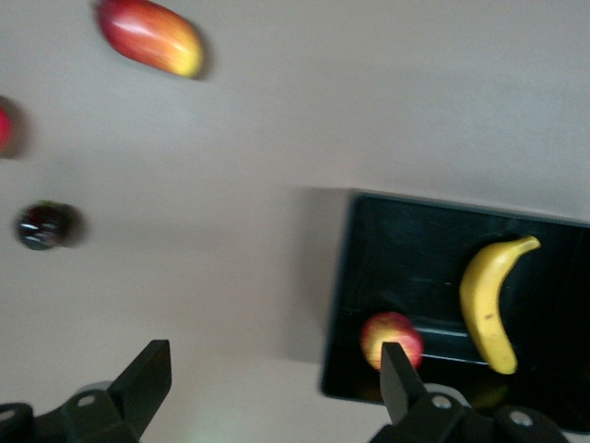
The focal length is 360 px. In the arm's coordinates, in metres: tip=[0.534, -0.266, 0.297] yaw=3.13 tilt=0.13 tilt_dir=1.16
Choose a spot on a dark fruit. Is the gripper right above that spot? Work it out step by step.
Dark fruit: pixel (41, 227)
Where the gripper would land: (302, 223)
Error right in the picture ≈ -0.321 m
Error up in the picture ≈ 0.006 m
Picture right, in the arm's axes = (cos(yaw), sin(yaw)) = (cos(3.13), sin(3.13)) = (-1.000, 0.012)
Picture up, in the arm's axes = (-sin(yaw), cos(yaw)) = (-0.012, -1.000)
Move = error right × picture right + error up × picture up = -0.321 × (-1.000, 0.012) + 0.006 × (-0.012, -1.000) = (0.321, -0.010) m
Target = tip + move = (0.534, -0.266) + (0.321, -0.010) = (0.855, -0.276) m
Distance to move = √(0.321² + (-0.010)²) = 0.321 m
Lined up (within 0.02 m)? 0.321 ≥ 0.02, so no
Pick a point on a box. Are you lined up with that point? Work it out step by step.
Box: pixel (406, 248)
Where the gripper would land: (302, 223)
Error right in the picture ≈ 0.135 m
Error up in the picture ≈ -0.033 m
Picture right, in the arm's axes = (cos(yaw), sin(yaw)) = (cos(3.13), sin(3.13)) = (-1.000, 0.012)
Picture up, in the arm's axes = (-sin(yaw), cos(yaw)) = (-0.012, -1.000)
Move = error right × picture right + error up × picture up = 0.135 × (-1.000, 0.012) + (-0.033) × (-0.012, -1.000) = (-0.135, 0.035) m
Target = tip + move = (0.534, -0.266) + (-0.135, 0.035) = (0.399, -0.231) m
Distance to move = √((-0.135)² + 0.035²) = 0.139 m
Lined up (within 0.02 m)? 0.139 ≥ 0.02, so no
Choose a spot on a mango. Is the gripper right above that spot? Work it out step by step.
Mango: pixel (150, 36)
Where the gripper would land: (302, 223)
Error right in the picture ≈ -0.155 m
Error up in the picture ≈ 0.214 m
Picture right, in the arm's axes = (cos(yaw), sin(yaw)) = (cos(3.13), sin(3.13)) = (-1.000, 0.012)
Picture up, in the arm's axes = (-sin(yaw), cos(yaw)) = (-0.012, -1.000)
Move = error right × picture right + error up × picture up = -0.155 × (-1.000, 0.012) + 0.214 × (-0.012, -1.000) = (0.152, -0.216) m
Target = tip + move = (0.534, -0.266) + (0.152, -0.216) = (0.686, -0.482) m
Distance to move = √(0.152² + (-0.216)²) = 0.264 m
Lined up (within 0.02 m)? 0.264 ≥ 0.02, so no
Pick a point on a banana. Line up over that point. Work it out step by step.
Banana: pixel (490, 300)
Where the gripper would land: (302, 223)
Error right in the picture ≈ 0.234 m
Error up in the picture ≈ -0.090 m
Picture right, in the arm's axes = (cos(yaw), sin(yaw)) = (cos(3.13), sin(3.13)) = (-1.000, 0.012)
Picture up, in the arm's axes = (-sin(yaw), cos(yaw)) = (-0.012, -1.000)
Move = error right × picture right + error up × picture up = 0.234 × (-1.000, 0.012) + (-0.090) × (-0.012, -1.000) = (-0.233, 0.093) m
Target = tip + move = (0.534, -0.266) + (-0.233, 0.093) = (0.301, -0.173) m
Distance to move = √((-0.233)² + 0.093²) = 0.251 m
Lined up before moving (within 0.02 m)? 0.251 ≥ 0.02, so no
